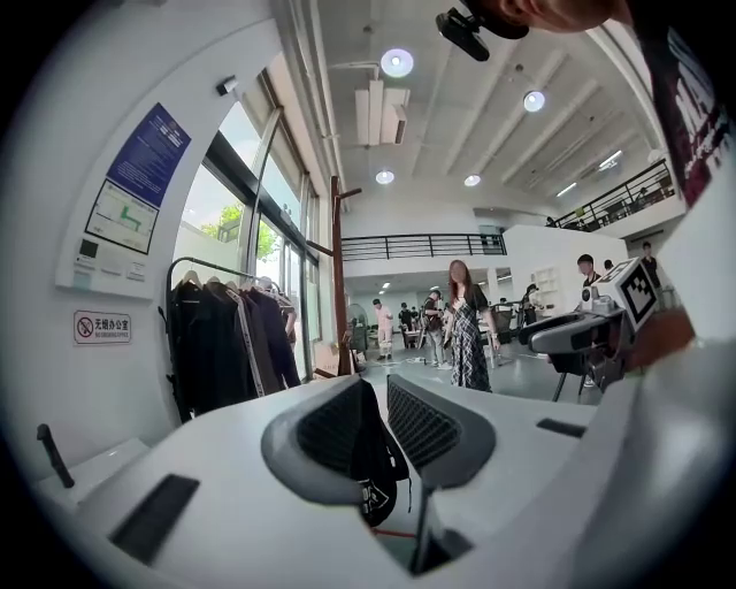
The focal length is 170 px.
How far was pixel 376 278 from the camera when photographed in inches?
210.52

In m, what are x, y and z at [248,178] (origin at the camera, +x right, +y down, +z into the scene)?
(-1.234, -1.160, 1.373)

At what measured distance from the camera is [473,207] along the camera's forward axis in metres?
5.128

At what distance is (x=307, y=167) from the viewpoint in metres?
3.344

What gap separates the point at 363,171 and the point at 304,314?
191.82 inches

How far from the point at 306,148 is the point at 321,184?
1.176 m

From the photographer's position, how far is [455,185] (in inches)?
205.23

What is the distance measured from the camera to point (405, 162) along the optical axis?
462.2 cm

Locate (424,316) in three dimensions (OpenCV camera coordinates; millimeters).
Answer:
(1093, 493, 3330)

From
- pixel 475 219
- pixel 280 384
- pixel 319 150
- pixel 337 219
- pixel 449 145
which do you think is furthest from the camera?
pixel 475 219

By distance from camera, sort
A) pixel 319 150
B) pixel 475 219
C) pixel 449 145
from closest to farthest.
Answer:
pixel 319 150 < pixel 449 145 < pixel 475 219

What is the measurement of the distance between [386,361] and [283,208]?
3.667 meters

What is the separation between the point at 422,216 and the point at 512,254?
327.0 cm

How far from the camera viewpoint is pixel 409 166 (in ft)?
15.560

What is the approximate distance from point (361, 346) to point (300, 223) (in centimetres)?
299.8

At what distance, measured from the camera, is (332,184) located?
552 millimetres

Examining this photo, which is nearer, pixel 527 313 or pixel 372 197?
pixel 527 313

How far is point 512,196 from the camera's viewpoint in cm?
496.7

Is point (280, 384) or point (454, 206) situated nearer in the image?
point (280, 384)

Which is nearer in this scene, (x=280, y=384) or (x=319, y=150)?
(x=280, y=384)

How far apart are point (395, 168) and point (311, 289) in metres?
4.651

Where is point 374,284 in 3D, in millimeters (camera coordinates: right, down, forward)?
(149, -245, 5674)

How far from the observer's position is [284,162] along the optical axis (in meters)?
2.548
